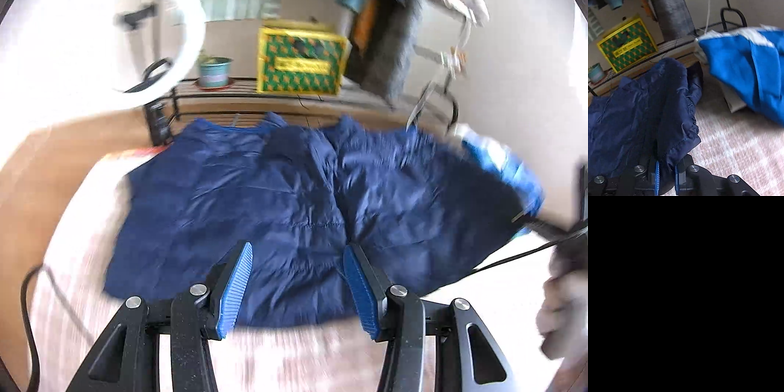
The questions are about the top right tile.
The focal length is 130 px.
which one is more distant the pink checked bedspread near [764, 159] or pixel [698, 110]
pixel [698, 110]

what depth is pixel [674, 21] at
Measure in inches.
22.9

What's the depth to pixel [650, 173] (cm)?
7.1

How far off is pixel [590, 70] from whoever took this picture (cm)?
77.8

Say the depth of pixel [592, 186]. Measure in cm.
4.7

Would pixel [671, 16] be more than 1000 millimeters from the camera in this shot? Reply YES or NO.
NO

